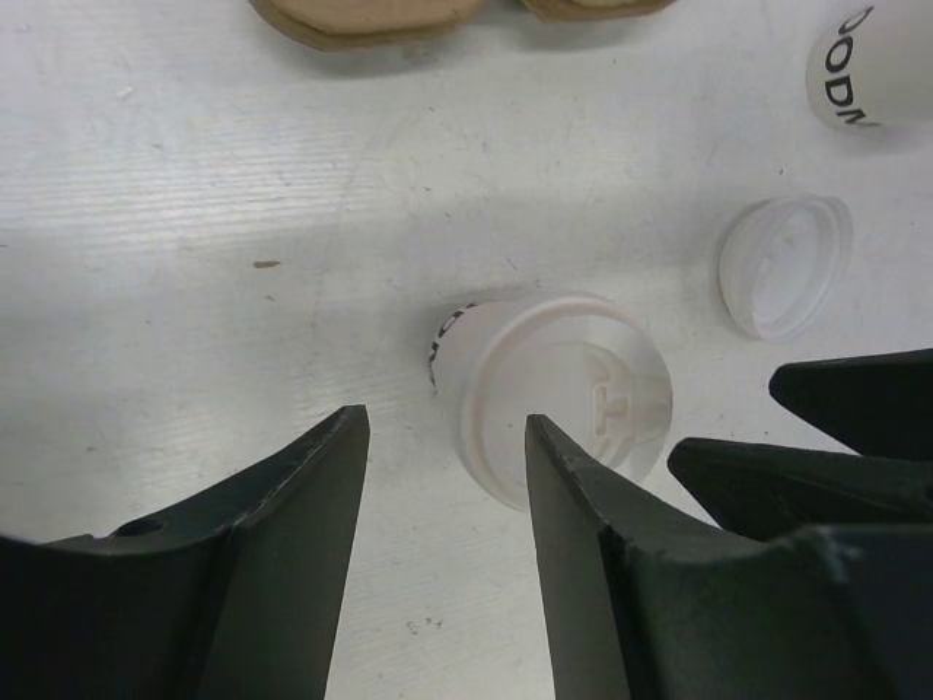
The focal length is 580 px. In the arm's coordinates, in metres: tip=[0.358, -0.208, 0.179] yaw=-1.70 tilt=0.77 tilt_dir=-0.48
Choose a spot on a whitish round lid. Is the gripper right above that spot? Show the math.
Whitish round lid: at (785, 254)
Spot straight below the gripper: (361, 337)
Gap right in the picture ~ 0.257 m
Gap up in the picture ~ 0.045 m
Picture right, in the arm's axes = (cos(yaw), sin(yaw)) = (cos(-1.70), sin(-1.70)) = (-0.129, -0.992)
Picture up, in the arm's axes = (-sin(yaw), cos(yaw)) = (0.992, -0.129)
Move = gap right * picture right + gap up * picture up = 0.257 * (-0.129, -0.992) + 0.045 * (0.992, -0.129) = (0.011, -0.261) m
New position = tip + move = (0.358, -0.208) + (0.011, -0.261) = (0.369, -0.469) m
Distance to move = sqrt(0.011**2 + (-0.261)**2) = 0.261 m
Lined up (within 0.02 m)? 0.261 >= 0.02, so no
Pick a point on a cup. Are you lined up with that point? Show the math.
Cup: at (564, 358)
Spot straight below the gripper: (361, 337)
Gap right in the picture ~ 0.058 m
Gap up in the picture ~ 0.005 m (measured in the arm's xy plane; from this camera angle, the point appears below the landing spot)
Picture right, in the arm's axes = (cos(yaw), sin(yaw)) = (cos(-1.70), sin(-1.70)) = (-0.129, -0.992)
Picture up, in the arm's axes = (-sin(yaw), cos(yaw)) = (0.992, -0.129)
Move = gap right * picture right + gap up * picture up = 0.058 * (-0.129, -0.992) + 0.005 * (0.992, -0.129) = (-0.003, -0.058) m
New position = tip + move = (0.358, -0.208) + (-0.003, -0.058) = (0.355, -0.266) m
Distance to move = sqrt((-0.003)**2 + (-0.058)**2) = 0.058 m
Lined up (within 0.02 m)? 0.058 >= 0.02, so no
